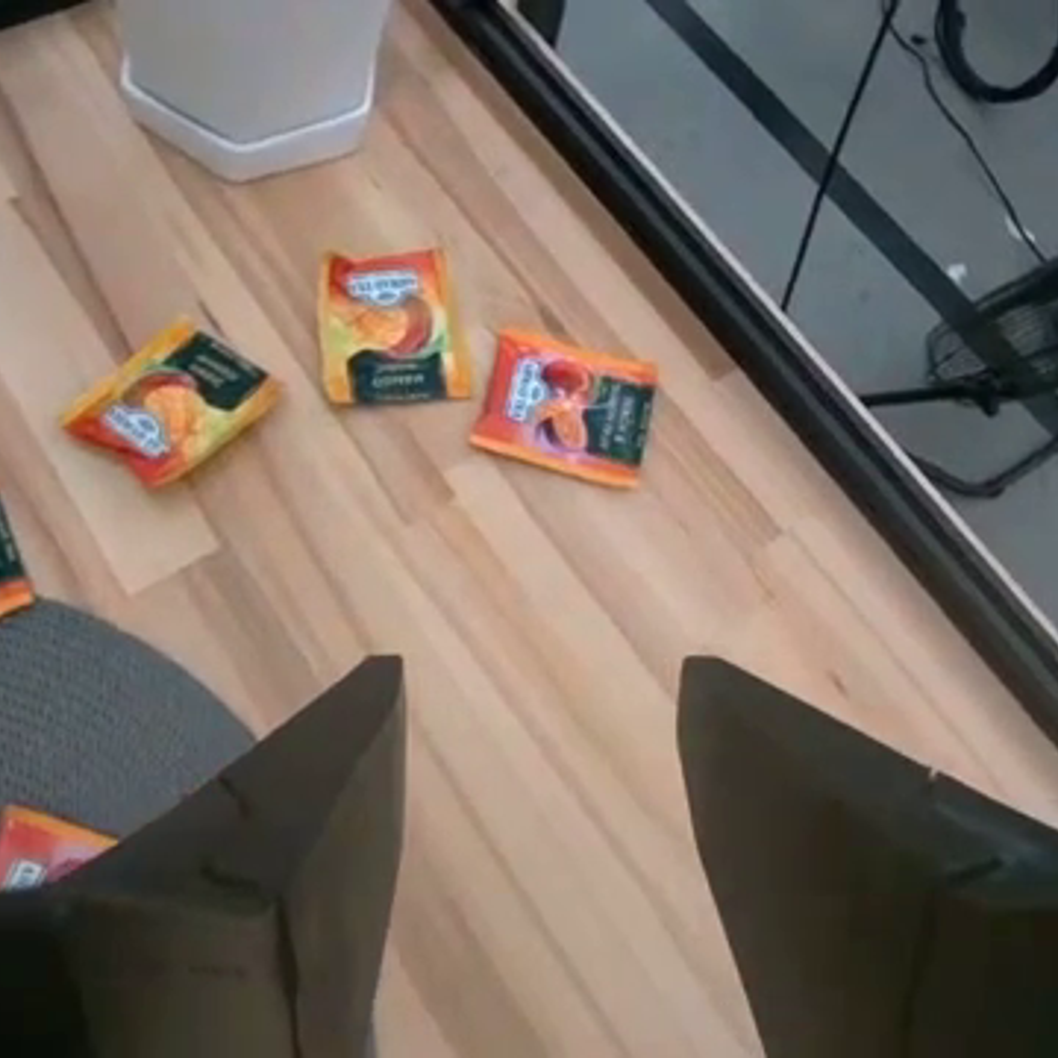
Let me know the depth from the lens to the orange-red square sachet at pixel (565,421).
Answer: 42.8 centimeters
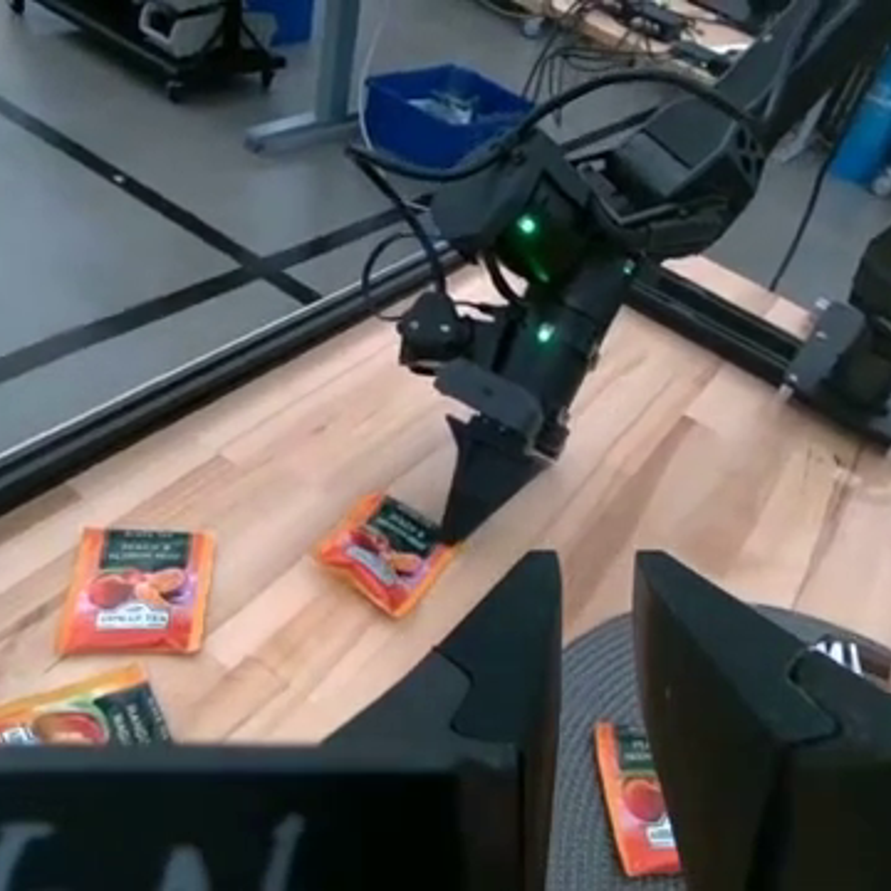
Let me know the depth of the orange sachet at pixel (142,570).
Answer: 41.6 centimeters
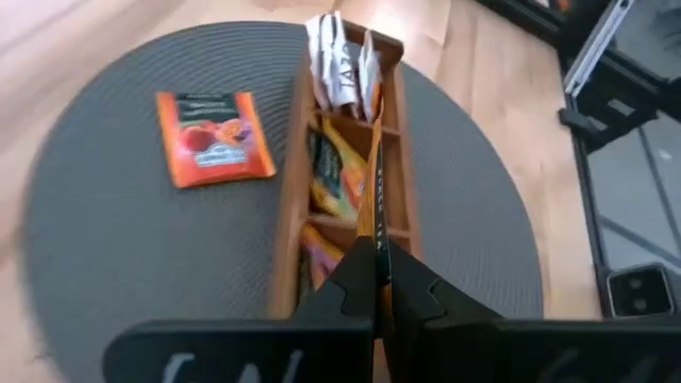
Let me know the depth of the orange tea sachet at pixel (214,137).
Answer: 23.7 centimeters
